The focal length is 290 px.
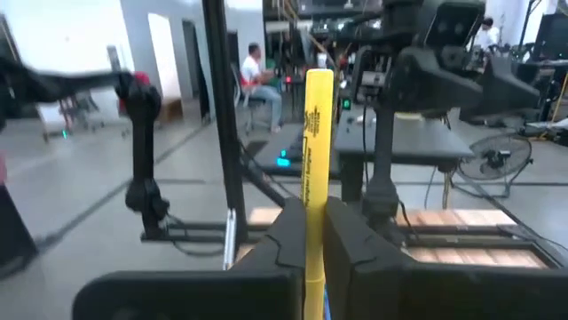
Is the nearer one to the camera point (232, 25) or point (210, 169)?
point (210, 169)

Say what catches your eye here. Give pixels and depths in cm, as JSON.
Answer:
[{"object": "yellow marker", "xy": [312, 133], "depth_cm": 9.2}]

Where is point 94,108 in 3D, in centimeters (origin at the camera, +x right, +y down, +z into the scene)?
(-344.4, -97.5, 524.4)

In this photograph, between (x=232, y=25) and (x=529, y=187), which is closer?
(x=529, y=187)

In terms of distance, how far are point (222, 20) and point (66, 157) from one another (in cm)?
447.6

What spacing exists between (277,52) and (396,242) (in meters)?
5.042

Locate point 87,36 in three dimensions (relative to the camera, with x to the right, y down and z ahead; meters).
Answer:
(-3.347, -2.169, 4.899)

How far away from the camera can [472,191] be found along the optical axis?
270.0 centimetres

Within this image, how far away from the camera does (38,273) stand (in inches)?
73.79

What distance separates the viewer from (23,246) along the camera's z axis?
6.473 feet

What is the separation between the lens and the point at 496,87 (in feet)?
0.843

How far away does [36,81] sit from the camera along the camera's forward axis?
0.468 meters

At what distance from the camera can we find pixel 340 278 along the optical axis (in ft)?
0.236

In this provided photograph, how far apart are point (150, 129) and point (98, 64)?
18.125 feet

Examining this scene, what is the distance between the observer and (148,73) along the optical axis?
5.423m

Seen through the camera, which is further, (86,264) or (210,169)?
(210,169)

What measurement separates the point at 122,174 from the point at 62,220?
3.091 ft

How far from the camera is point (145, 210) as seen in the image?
738 mm
